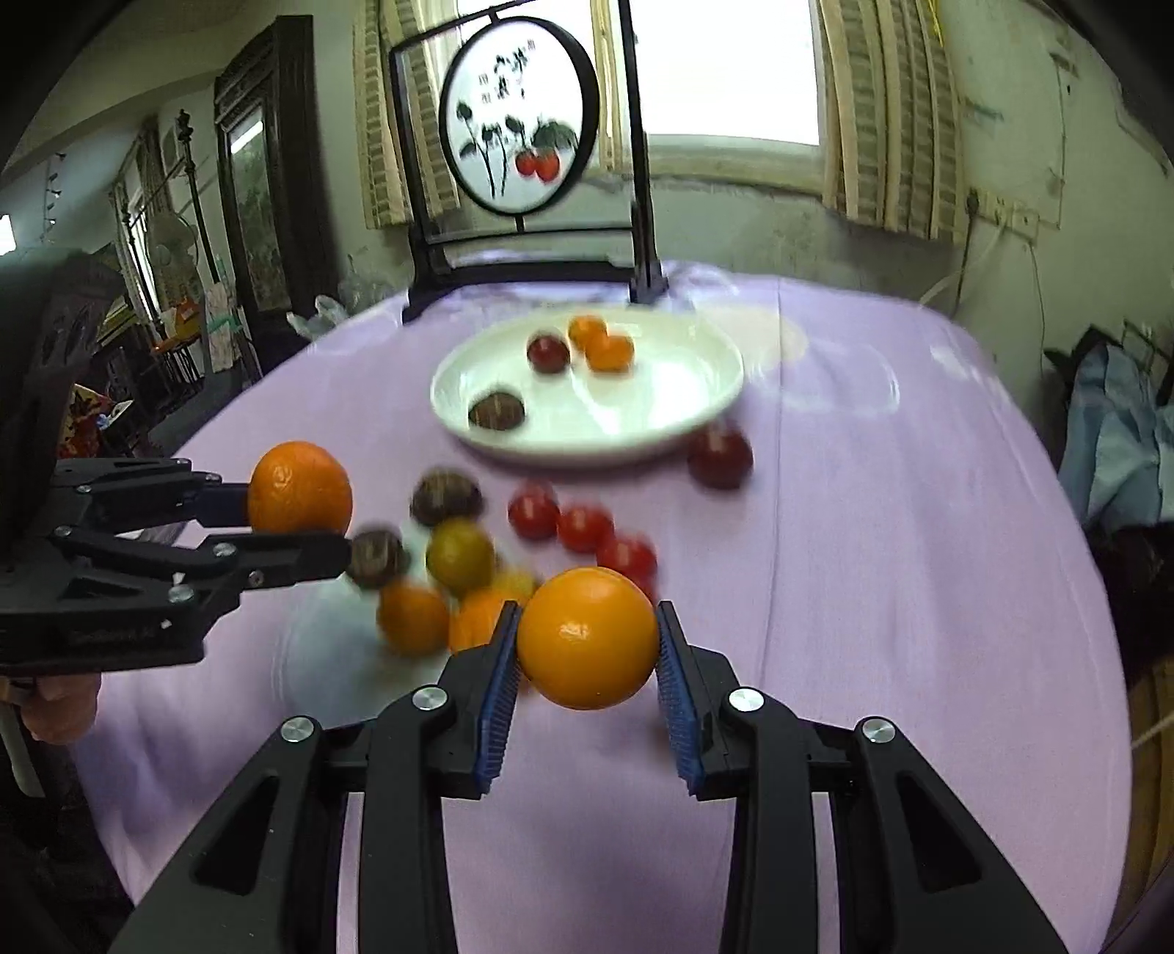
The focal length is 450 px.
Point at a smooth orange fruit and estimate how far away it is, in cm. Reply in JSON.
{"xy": [587, 638], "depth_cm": 9.8}
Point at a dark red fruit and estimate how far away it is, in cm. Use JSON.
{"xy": [721, 457], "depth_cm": 26.4}
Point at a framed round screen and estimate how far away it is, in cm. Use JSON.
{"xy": [518, 140], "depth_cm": 42.7}
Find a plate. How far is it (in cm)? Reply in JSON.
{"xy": [690, 418], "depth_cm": 27.7}
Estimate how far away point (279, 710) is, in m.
0.182
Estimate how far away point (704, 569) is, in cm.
23.8
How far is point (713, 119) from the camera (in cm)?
78.6
